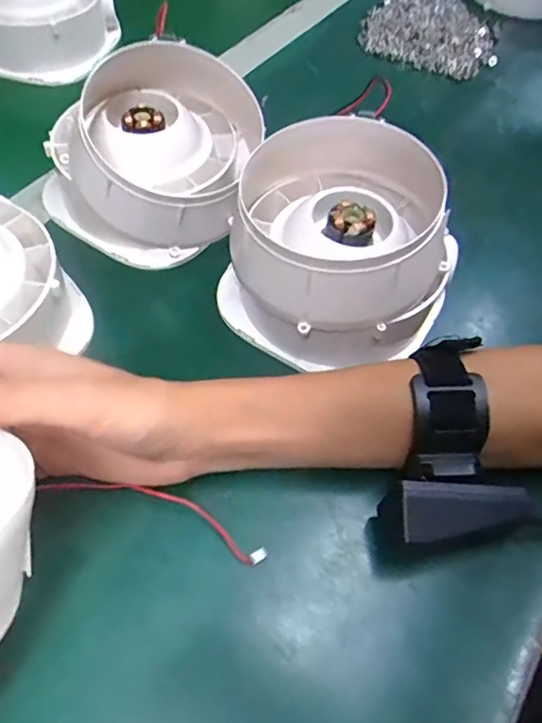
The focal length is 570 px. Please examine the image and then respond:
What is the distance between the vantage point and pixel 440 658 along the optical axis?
27.5 centimetres

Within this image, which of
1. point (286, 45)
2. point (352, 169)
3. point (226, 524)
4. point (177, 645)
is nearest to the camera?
point (177, 645)

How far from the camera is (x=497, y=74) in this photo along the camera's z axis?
58.4 cm

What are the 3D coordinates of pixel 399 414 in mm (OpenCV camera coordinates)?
(64, 26, 287)

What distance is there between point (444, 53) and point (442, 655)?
0.537m

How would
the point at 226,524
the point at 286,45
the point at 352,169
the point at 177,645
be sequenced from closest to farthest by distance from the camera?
the point at 177,645 → the point at 226,524 → the point at 352,169 → the point at 286,45

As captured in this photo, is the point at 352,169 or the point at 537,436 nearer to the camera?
the point at 537,436

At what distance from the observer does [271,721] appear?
0.844ft

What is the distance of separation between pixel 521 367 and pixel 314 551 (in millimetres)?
141

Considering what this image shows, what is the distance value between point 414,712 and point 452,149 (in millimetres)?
475

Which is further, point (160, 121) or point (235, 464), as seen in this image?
point (160, 121)

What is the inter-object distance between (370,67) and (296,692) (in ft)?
1.800

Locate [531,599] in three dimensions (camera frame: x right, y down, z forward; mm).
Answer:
(130, 119, 291)

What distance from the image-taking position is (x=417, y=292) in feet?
1.077

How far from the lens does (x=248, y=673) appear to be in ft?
0.874

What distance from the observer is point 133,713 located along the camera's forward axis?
250 millimetres

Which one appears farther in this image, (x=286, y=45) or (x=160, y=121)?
(x=286, y=45)

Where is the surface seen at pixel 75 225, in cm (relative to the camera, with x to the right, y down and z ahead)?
(-14.3, -9.9, 40.6)

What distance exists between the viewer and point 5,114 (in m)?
0.789

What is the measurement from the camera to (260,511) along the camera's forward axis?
0.303 meters

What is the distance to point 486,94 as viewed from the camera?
540mm

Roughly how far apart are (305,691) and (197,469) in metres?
0.114

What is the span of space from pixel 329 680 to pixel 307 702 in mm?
14
